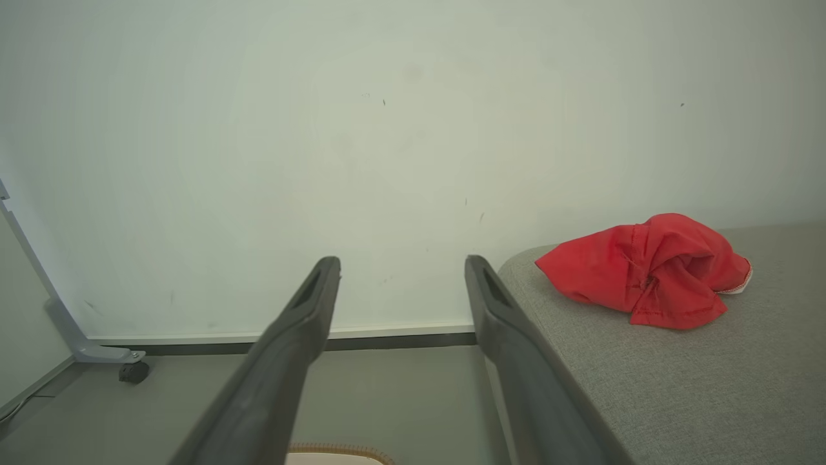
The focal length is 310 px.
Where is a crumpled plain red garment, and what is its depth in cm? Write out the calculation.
Position in the image: (644, 268)
Edge pixels: (632, 224), (660, 328)
Span in pixels = sqrt((660 - 632)^2 + (328 - 224)^2) = 108 px
Actual span ≈ 11.1 cm
Distance from the camera = focal length * actual span / span in pixels = 310 * 11.1 / 108 = 31.9 cm
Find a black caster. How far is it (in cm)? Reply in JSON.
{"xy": [131, 371], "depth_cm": 74.5}
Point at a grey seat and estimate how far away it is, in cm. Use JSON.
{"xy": [678, 375], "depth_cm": 26.7}
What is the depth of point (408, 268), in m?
0.717
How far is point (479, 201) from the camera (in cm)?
64.7
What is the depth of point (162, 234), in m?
0.707
